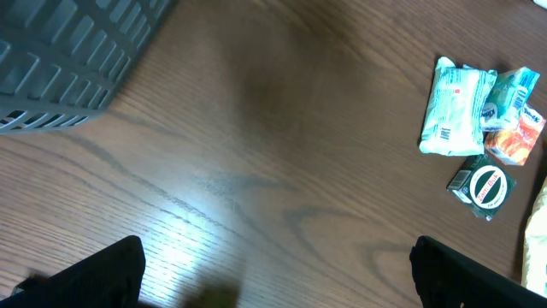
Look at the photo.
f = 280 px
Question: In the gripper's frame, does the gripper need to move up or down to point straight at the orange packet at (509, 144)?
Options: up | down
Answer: down

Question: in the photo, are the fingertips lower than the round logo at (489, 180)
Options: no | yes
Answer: yes

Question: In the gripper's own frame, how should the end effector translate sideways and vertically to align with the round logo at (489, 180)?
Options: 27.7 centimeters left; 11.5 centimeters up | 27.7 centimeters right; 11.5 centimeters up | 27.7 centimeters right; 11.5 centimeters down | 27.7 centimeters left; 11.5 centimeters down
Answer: 27.7 centimeters right; 11.5 centimeters down

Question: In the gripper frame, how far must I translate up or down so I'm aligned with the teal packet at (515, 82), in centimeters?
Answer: 0.5 centimeters up.

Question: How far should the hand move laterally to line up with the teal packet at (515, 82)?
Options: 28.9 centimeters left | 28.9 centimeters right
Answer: 28.9 centimeters right

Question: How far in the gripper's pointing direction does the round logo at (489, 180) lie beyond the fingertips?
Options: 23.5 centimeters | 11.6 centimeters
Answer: 23.5 centimeters

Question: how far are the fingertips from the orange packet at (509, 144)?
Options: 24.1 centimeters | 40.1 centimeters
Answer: 40.1 centimeters

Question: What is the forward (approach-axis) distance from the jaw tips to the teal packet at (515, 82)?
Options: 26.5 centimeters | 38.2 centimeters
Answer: 26.5 centimeters

